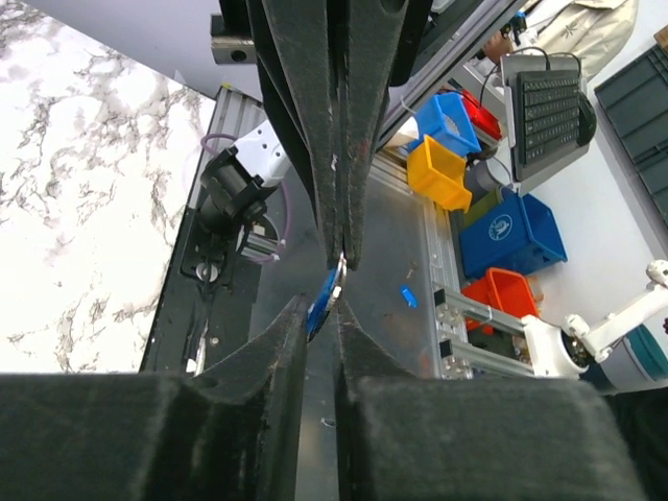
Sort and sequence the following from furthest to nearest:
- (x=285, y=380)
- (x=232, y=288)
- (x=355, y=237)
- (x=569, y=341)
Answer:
(x=569, y=341)
(x=232, y=288)
(x=355, y=237)
(x=285, y=380)

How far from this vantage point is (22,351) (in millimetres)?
413

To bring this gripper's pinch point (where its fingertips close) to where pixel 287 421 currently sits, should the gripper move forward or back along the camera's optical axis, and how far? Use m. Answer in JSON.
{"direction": "back", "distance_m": 0.054}

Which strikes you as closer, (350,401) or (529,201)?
(350,401)

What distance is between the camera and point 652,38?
2200 mm

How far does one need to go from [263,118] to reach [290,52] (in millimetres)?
726

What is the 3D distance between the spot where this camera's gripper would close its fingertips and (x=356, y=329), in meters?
0.040

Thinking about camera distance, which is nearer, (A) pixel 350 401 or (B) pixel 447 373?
(A) pixel 350 401

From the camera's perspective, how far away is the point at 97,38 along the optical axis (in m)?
0.681

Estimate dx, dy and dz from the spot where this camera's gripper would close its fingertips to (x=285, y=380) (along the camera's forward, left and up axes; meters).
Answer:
(-0.060, 0.005, -0.009)

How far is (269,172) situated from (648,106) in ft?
7.927

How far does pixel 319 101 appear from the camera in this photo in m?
0.113

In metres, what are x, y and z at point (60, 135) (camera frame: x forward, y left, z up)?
(0.539, 0.369, 0.160)

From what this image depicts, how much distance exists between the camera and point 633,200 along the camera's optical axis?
2.086 m

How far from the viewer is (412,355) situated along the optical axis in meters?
0.733

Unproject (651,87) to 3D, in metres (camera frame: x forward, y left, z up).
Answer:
(2.105, -1.639, 0.876)

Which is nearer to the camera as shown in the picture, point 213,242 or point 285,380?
point 285,380

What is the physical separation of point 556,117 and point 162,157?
2.062 feet

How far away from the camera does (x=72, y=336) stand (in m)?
0.444

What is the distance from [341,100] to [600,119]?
277.8 centimetres

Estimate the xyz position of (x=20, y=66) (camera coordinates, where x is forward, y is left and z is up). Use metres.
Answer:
(0.551, 0.431, 0.258)

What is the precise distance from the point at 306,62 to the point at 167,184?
551 millimetres

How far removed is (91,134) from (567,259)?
238.9 cm

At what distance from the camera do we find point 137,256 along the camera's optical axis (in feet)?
1.726

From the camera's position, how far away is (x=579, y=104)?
30.12 inches

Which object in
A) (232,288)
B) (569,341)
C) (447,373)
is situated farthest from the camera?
(569,341)

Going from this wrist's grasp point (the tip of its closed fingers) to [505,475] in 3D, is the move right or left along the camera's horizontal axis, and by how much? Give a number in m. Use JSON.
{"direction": "right", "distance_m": 0.018}
